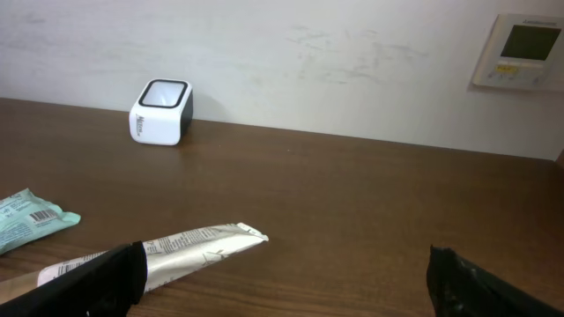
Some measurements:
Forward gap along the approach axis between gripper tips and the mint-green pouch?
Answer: 172 mm
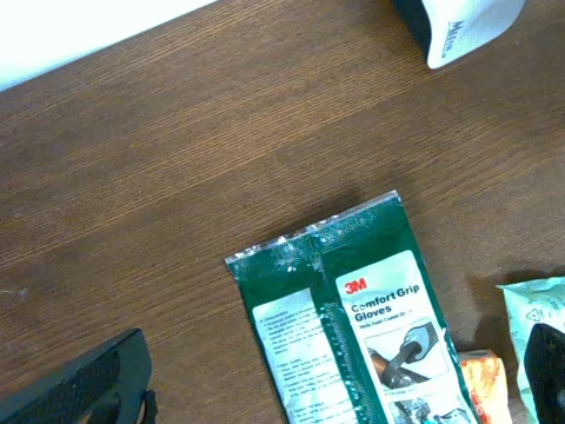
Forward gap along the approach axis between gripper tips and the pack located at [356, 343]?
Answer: 132 mm
